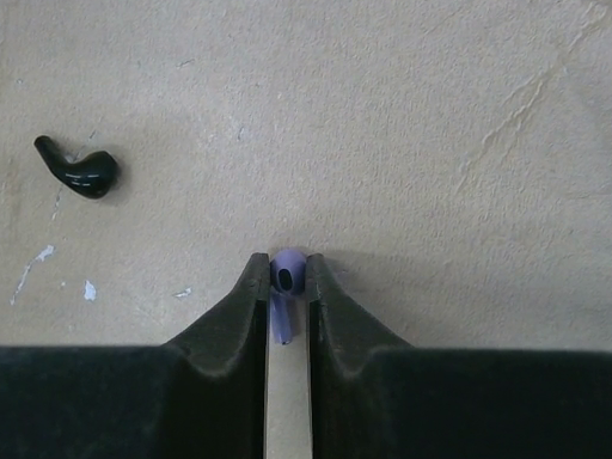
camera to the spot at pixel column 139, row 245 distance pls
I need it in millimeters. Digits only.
163
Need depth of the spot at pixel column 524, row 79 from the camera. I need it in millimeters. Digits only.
136
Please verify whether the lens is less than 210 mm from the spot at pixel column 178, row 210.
yes
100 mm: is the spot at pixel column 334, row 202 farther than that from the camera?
yes
